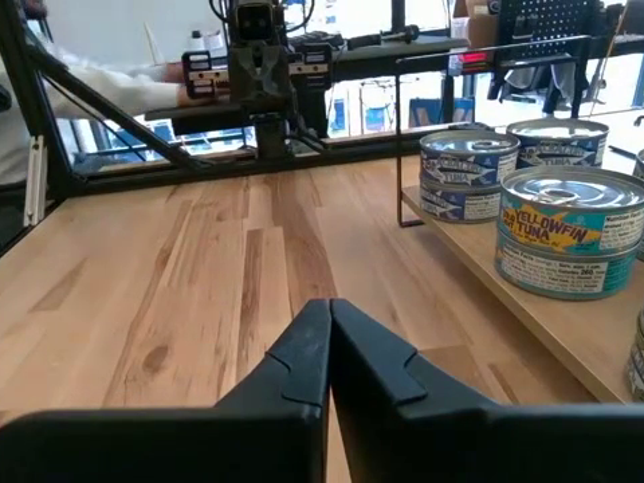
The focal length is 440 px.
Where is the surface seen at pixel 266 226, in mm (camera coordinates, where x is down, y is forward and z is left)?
(-19, 545, 71)

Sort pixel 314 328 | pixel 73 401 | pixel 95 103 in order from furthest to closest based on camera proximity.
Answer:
pixel 95 103, pixel 73 401, pixel 314 328

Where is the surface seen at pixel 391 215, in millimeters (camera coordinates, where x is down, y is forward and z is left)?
(-32, 544, -84)

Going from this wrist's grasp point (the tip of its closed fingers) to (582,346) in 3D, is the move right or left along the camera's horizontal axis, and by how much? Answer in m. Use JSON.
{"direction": "right", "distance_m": 0.146}

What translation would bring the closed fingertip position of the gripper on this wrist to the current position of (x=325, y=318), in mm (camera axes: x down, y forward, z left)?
(-3, -18, 2)

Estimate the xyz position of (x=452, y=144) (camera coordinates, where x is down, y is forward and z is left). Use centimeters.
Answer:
(-8.8, 40.6, -11.8)

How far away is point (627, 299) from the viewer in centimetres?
29.4

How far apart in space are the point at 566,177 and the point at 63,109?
0.727 metres

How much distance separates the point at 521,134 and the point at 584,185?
129mm

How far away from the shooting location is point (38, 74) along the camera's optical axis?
63.2 centimetres

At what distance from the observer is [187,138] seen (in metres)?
0.788

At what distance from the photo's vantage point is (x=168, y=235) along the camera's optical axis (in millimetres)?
543

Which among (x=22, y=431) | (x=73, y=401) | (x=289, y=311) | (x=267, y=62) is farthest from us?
(x=267, y=62)

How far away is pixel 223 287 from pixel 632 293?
1.071ft

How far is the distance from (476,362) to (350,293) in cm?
12.7

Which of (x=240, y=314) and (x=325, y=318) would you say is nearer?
(x=325, y=318)

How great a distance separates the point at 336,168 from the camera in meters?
0.725

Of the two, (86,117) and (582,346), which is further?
(86,117)

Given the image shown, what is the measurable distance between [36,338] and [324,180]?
44.5 cm

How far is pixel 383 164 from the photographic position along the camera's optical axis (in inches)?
28.53

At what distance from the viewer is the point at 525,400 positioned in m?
0.282

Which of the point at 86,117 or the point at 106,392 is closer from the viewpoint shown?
the point at 106,392

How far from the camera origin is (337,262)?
45.3cm

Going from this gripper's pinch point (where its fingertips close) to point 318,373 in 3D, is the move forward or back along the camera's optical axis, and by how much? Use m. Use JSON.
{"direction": "back", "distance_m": 0.042}

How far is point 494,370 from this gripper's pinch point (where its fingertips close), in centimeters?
23.7

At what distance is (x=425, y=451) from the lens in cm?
5.0

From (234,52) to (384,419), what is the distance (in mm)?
514
